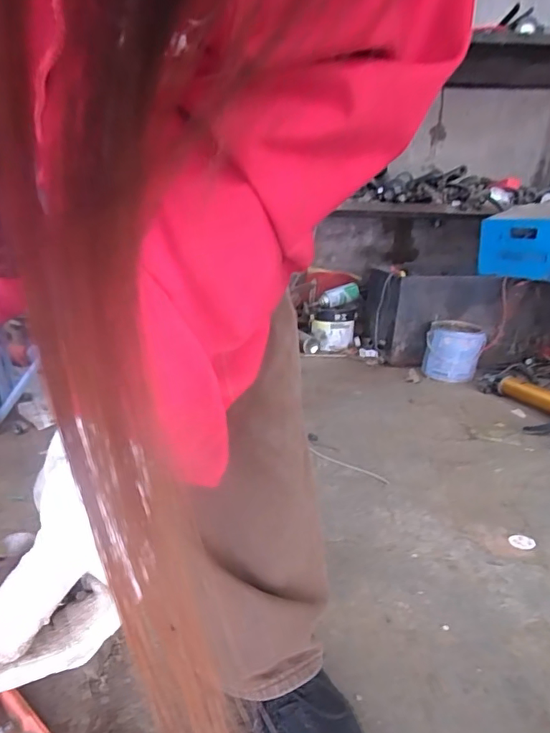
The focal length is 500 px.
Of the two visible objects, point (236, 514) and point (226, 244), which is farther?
point (236, 514)

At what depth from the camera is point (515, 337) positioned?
1521 millimetres

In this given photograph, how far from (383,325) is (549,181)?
64.6 cm

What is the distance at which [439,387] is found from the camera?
1.49 meters

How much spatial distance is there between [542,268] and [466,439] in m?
0.61

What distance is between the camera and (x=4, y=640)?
0.19 meters

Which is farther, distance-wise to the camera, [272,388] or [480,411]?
[480,411]

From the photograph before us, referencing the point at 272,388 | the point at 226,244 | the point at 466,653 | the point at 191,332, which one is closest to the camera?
the point at 191,332

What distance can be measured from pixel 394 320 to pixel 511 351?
1.121 feet

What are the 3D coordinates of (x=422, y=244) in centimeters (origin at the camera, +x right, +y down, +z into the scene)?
(58.7, -46.7, 221.5)

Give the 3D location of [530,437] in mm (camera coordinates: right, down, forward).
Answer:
(575, 175, 1180)

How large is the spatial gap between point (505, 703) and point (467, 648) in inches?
2.88

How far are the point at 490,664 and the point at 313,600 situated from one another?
24.8 centimetres

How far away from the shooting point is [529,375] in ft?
4.74

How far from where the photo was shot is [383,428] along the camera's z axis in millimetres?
1255

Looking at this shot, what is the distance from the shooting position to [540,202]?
166.4 centimetres

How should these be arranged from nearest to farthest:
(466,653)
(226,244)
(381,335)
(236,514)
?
1. (226,244)
2. (236,514)
3. (466,653)
4. (381,335)

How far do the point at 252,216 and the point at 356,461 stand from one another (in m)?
0.84

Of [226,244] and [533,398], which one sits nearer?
[226,244]

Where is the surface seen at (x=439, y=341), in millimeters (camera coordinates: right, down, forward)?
(467, -55, 1526)

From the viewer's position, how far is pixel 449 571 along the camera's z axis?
72.4 cm

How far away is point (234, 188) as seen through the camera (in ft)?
0.95

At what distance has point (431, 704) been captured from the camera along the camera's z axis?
51.0cm
